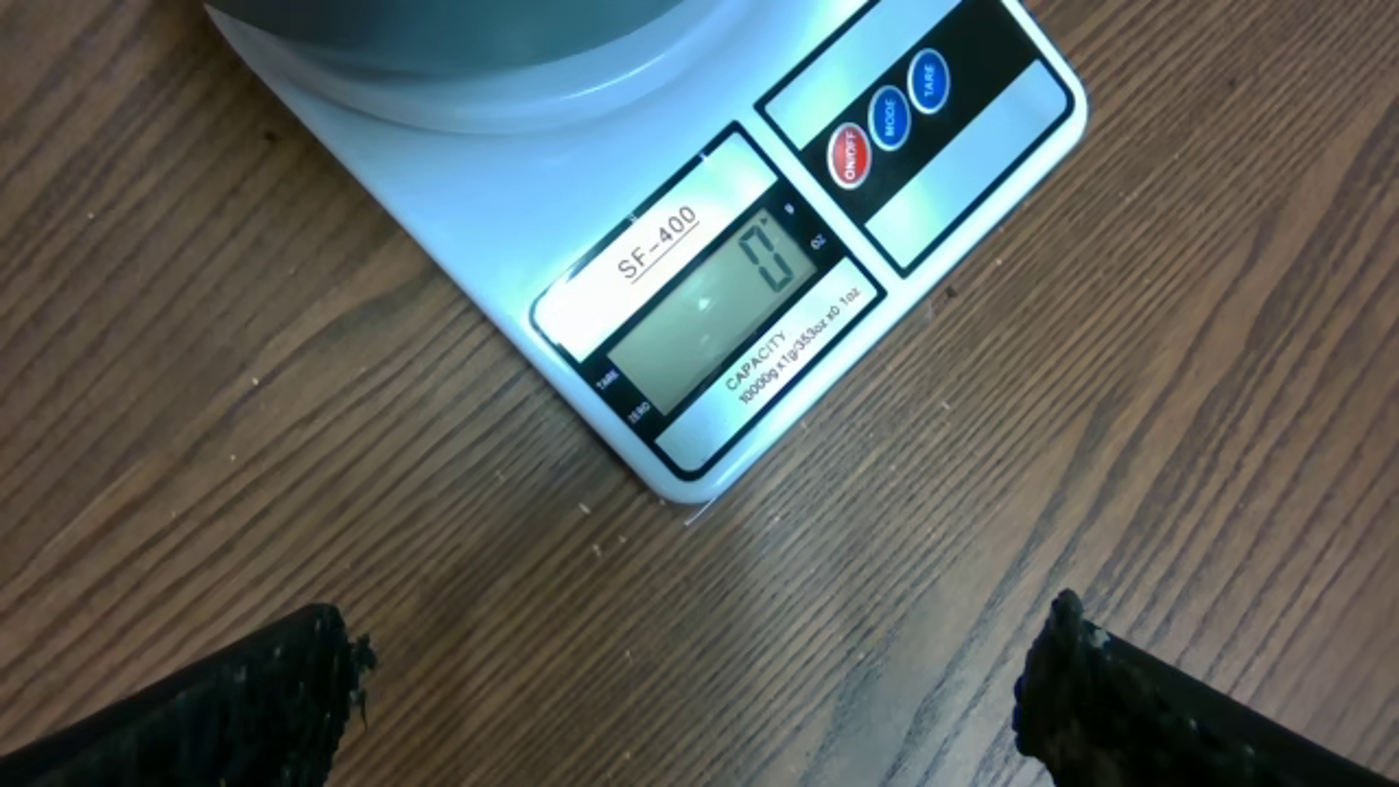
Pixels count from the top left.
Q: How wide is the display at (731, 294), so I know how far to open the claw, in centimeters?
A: About 2.0 centimeters
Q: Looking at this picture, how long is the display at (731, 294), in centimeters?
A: About 5.0 centimeters
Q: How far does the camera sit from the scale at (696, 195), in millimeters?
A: About 165 millimeters
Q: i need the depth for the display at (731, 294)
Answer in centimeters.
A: About 16.6 centimeters
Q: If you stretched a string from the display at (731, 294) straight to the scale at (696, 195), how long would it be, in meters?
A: About 0.024 meters
